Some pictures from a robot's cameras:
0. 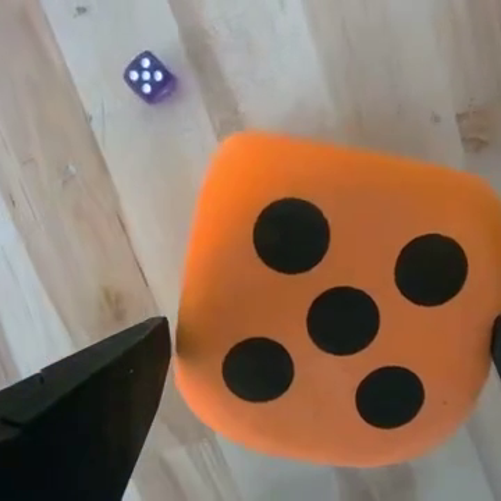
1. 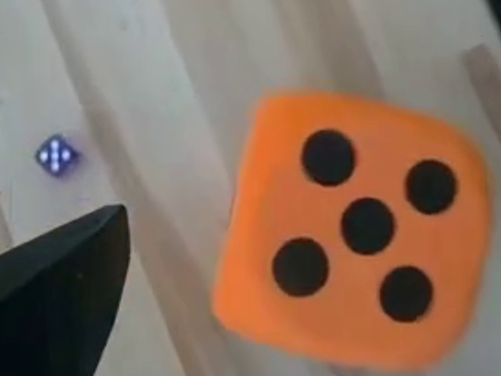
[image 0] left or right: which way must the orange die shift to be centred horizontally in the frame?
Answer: left
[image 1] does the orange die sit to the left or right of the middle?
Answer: right
